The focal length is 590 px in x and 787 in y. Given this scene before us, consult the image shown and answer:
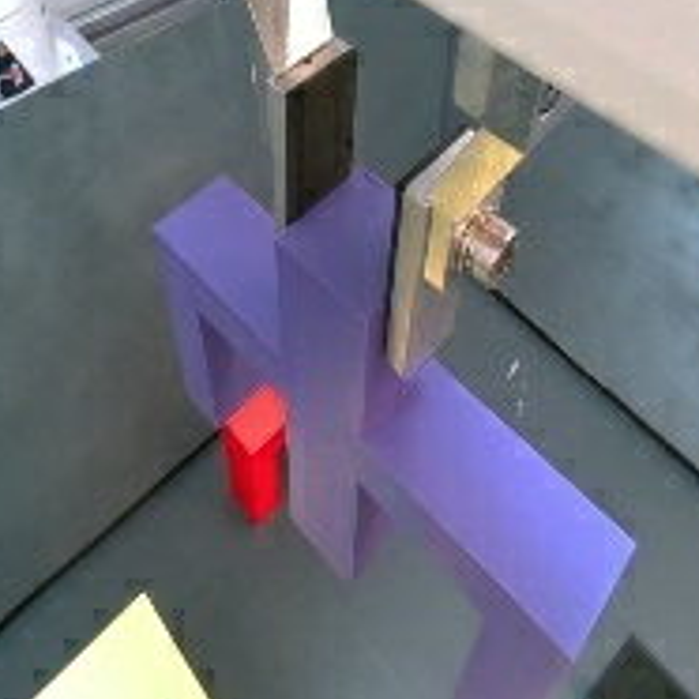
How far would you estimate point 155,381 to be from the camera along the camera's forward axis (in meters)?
0.407

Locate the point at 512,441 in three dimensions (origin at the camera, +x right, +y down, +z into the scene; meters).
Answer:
(0.045, 0.019, 0.163)

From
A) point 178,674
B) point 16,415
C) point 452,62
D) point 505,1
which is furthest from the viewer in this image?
point 452,62

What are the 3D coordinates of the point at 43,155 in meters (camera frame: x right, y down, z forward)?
(-0.193, -0.092, 0.367)

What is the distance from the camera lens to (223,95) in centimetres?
44.1

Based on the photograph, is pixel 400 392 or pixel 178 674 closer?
pixel 400 392

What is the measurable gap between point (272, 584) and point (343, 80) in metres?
0.295

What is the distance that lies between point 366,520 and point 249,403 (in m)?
0.195

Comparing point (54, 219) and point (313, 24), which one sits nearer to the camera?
point (313, 24)

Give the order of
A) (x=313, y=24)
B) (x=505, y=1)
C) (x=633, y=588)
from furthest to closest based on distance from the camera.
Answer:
(x=633, y=588), (x=313, y=24), (x=505, y=1)

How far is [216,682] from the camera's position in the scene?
351mm

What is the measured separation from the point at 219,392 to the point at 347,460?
8.5cm

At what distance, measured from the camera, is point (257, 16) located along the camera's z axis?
130 mm

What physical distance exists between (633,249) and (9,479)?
46.3cm

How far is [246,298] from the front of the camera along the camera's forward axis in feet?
0.618

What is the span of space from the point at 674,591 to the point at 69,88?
477mm

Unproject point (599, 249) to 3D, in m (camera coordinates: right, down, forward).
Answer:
(0.201, -0.059, 0.486)

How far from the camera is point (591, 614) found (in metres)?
0.138

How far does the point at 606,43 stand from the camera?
0.215 feet

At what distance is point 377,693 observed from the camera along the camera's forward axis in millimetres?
355

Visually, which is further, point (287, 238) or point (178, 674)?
point (178, 674)

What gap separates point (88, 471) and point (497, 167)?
340 millimetres

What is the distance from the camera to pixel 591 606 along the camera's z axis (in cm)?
13.9
